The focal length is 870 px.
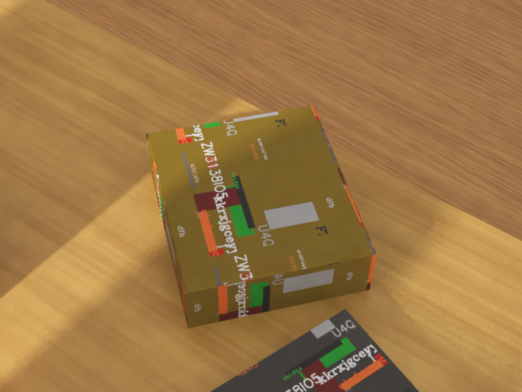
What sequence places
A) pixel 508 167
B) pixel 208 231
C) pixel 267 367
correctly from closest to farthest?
pixel 267 367
pixel 208 231
pixel 508 167

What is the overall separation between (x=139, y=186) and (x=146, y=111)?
0.050 m

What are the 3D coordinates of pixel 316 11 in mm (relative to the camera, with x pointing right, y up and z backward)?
(93, 312, -1470)

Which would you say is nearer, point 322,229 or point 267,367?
point 267,367

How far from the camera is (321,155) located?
38.5 centimetres

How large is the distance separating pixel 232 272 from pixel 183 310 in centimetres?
3.3

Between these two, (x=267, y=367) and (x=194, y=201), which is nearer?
(x=267, y=367)

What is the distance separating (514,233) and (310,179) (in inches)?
33.79

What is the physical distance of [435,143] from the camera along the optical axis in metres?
1.276

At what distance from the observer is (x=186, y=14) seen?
1458 mm

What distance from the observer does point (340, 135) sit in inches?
50.52

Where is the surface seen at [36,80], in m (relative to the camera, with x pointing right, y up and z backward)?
(-0.117, 0.060, -0.453)

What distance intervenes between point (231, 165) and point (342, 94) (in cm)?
98.0

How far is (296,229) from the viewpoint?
1.175 ft

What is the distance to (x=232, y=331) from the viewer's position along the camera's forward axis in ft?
1.175

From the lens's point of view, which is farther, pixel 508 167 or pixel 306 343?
pixel 508 167

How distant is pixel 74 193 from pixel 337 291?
0.432 feet

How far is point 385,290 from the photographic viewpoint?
37.2 cm

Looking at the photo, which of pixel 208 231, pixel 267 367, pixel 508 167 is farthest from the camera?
pixel 508 167

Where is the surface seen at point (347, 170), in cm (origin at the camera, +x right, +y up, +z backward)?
(4.1, 1.2, -41.6)

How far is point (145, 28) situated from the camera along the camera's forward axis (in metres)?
1.432

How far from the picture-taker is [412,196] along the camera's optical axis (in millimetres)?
407

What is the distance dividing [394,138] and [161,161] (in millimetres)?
933
